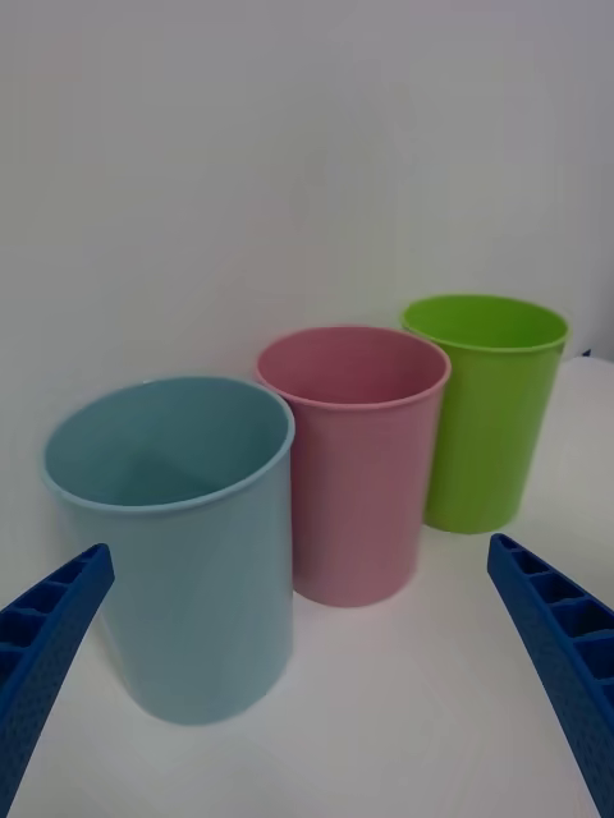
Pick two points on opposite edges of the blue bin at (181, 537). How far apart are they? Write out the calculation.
True size ≈ 26.2 cm
Edge pixels: (165, 719), (169, 378)
Apparent size = √((169 − 165)² + (719 − 378)²) = 341 px
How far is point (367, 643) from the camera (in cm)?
44.0
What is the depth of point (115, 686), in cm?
40.9
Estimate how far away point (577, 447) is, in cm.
68.7
